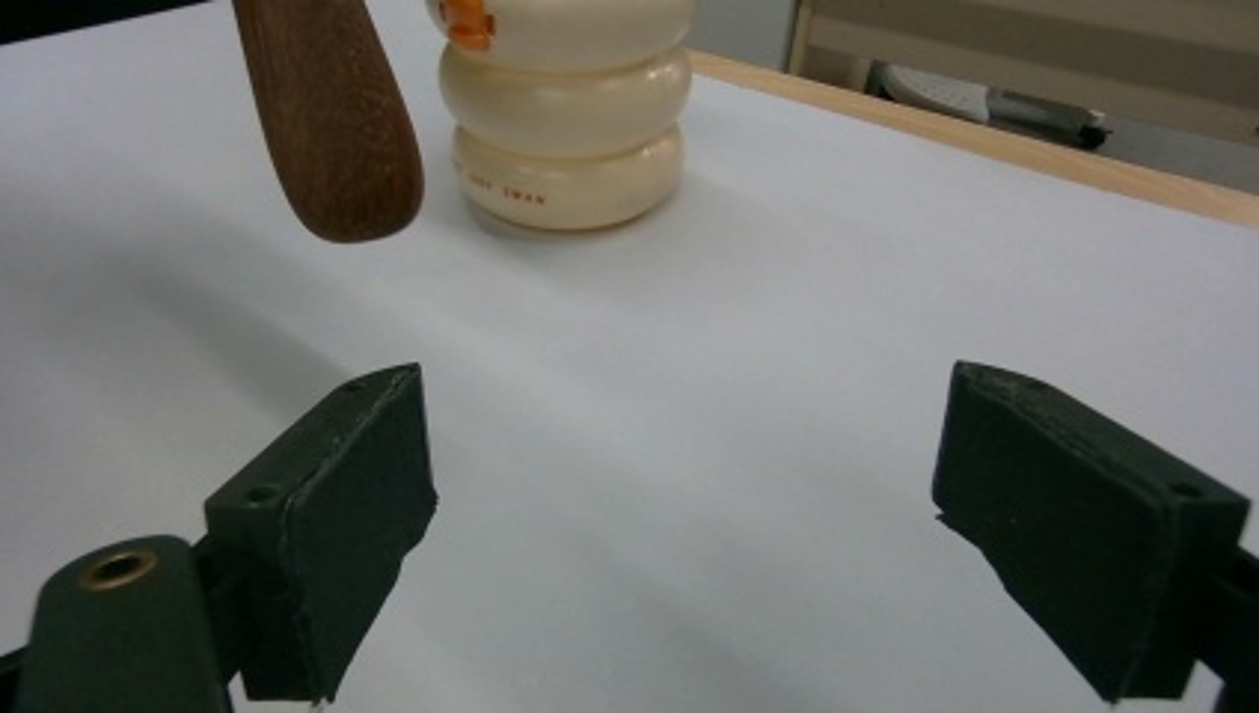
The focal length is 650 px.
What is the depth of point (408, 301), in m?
0.238
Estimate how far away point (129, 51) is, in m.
0.412
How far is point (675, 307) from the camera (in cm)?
24.0
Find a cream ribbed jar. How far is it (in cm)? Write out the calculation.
Location: (571, 126)
Endpoints: (452, 115), (681, 115)
Apparent size = 681 − 452 = 229 px
Actual size ≈ 9.0 cm
Distance from the camera = focal length × actual size / apparent size = 650 × 9.0 / 229 = 25.5 cm
